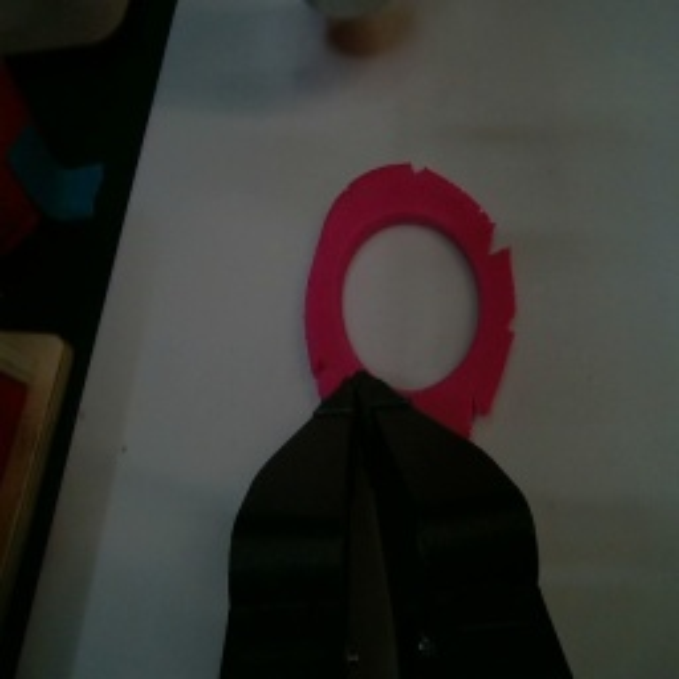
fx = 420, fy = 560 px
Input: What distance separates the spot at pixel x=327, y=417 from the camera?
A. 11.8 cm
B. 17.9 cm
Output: A
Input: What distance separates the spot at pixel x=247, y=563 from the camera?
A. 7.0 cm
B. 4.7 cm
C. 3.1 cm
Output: A
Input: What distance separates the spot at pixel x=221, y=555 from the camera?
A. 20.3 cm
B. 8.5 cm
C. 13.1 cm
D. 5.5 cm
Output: C
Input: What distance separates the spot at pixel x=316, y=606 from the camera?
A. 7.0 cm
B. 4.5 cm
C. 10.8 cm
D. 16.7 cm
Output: A
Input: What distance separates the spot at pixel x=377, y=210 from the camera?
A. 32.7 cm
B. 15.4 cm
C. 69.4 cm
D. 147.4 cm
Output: B
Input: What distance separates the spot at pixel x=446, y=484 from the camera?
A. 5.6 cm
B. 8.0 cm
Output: B
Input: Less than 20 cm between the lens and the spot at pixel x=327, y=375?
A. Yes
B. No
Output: A
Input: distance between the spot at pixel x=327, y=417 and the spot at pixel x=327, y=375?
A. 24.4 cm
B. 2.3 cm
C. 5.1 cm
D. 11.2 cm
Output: B
